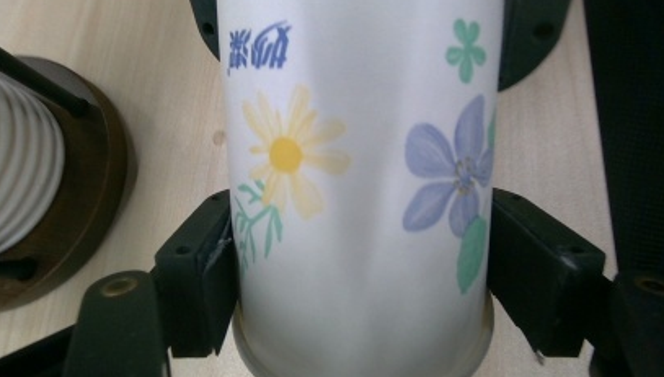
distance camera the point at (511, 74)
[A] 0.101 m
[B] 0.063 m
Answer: [B]
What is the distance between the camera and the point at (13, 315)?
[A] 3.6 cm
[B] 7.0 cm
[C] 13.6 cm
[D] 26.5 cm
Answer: [C]
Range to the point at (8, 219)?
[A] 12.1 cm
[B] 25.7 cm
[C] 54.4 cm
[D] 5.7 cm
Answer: [A]
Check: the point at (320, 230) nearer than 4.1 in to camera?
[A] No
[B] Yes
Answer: [B]
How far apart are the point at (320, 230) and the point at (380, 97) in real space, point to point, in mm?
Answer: 21 mm.
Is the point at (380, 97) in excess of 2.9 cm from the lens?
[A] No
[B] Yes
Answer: [B]
